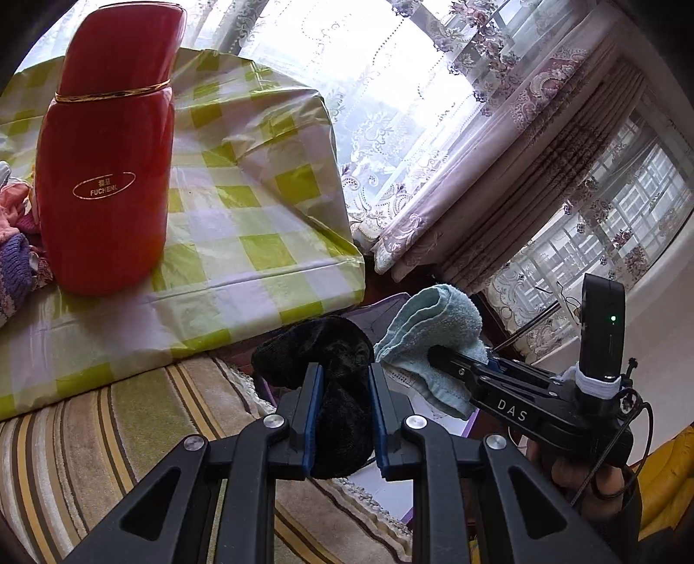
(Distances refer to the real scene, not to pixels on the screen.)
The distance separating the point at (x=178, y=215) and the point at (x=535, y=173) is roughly 176.3 centimeters.
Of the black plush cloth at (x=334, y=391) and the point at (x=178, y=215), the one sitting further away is the point at (x=178, y=215).
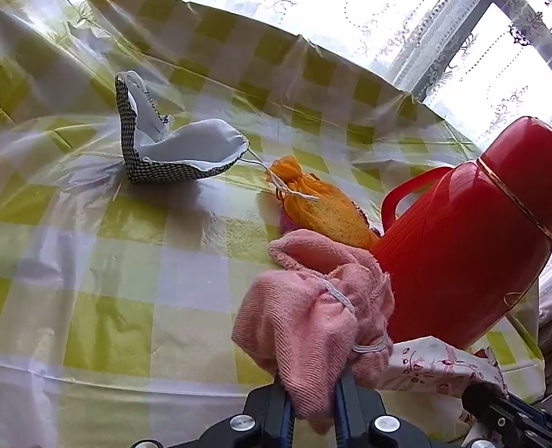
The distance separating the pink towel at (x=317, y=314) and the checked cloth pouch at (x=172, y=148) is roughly 23.4 centimeters.
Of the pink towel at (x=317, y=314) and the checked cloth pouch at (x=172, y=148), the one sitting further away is the checked cloth pouch.
